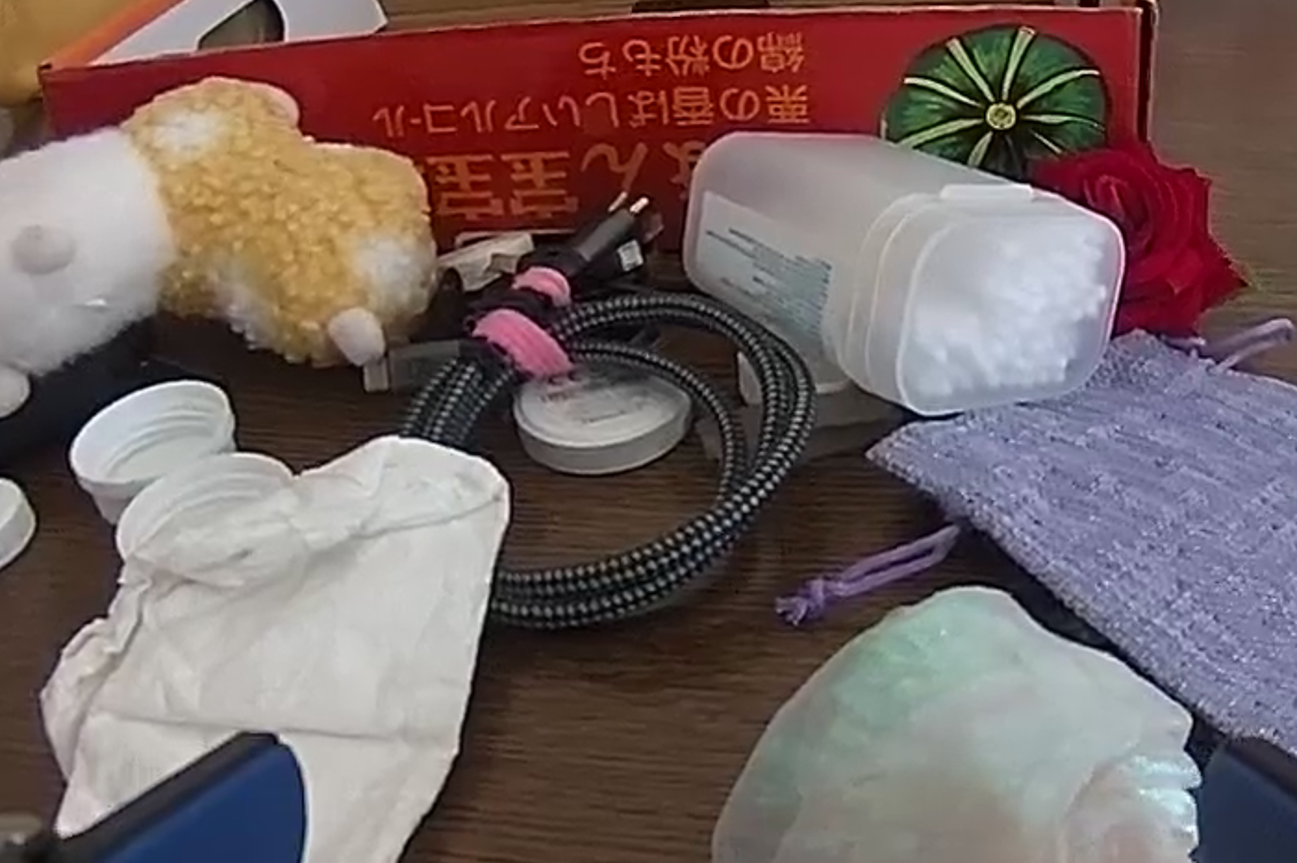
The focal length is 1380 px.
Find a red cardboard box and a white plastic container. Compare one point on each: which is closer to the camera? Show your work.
Red cardboard box: at (553, 41), depth ≈ 35.2 cm
White plastic container: at (944, 284), depth ≈ 28.1 cm
Comparison: 28.1 < 35.2
Answer: white plastic container
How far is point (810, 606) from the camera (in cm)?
25.8
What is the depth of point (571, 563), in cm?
28.0
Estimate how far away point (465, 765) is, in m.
0.237
